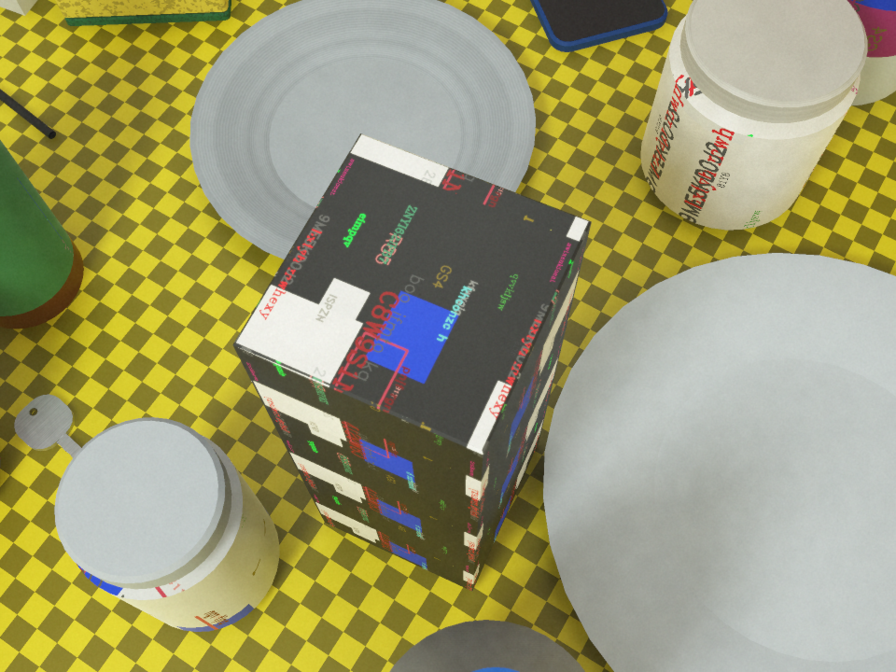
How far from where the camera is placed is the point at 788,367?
472mm

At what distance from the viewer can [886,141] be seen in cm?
53.1

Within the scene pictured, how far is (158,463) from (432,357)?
0.451ft

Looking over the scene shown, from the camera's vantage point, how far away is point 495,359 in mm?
260

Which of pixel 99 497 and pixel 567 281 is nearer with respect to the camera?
pixel 567 281

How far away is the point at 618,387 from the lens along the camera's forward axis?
1.509 feet

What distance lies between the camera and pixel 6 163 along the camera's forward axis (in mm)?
416

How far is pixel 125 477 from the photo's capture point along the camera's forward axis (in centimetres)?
34.5

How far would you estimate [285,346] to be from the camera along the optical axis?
10.33 inches

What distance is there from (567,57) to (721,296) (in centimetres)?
17.4

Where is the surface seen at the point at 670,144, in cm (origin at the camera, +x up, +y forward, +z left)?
(9.3, 47.3, -10.8)

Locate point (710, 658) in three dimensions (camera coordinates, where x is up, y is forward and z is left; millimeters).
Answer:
(-136, 411, -111)

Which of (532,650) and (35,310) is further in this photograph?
(35,310)

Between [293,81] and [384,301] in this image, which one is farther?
[293,81]

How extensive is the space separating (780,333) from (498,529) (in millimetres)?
170

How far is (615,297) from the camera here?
19.43 inches

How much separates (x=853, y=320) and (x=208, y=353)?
0.317 meters

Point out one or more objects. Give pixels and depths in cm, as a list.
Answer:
- jar [167, 525]: 33.8 cm
- key [47, 425]: 46.5 cm
